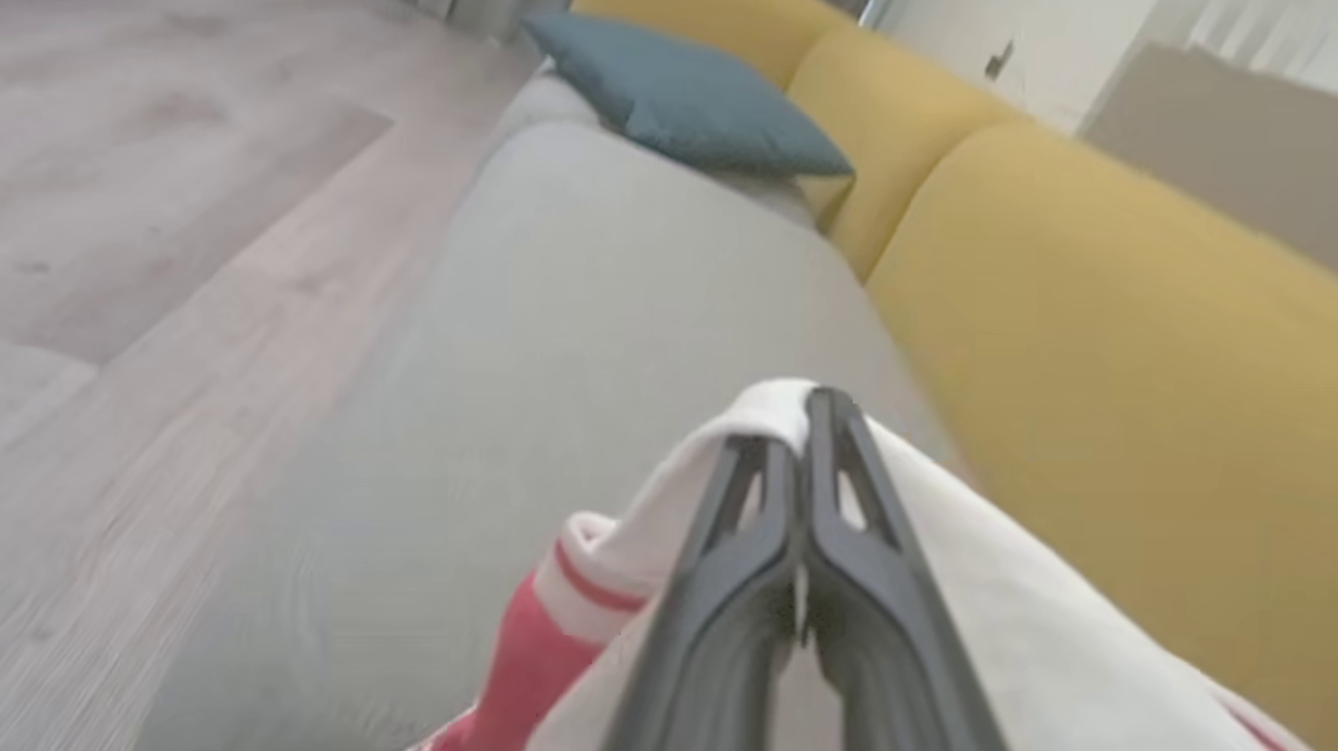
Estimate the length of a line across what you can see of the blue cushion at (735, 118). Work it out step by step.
True size ≈ 58.4 cm
Endpoints: (536, 46), (848, 160)
Size in pixels = sqrt((848 - 536)^2 + (160 - 46)^2) = 332 px
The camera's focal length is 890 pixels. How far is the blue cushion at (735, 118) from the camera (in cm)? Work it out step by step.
Distance from the camera = focal length * true size / size in pixels = 890 * 58.4 / 332 = 156.6 cm
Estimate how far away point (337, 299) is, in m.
1.261
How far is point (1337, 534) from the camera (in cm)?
57.8
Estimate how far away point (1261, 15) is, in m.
1.564
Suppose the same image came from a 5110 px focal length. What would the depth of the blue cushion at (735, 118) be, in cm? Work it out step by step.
Distance from the camera = focal length * true size / size in pixels = 5110 * 58.4 / 332 = 898.9 cm
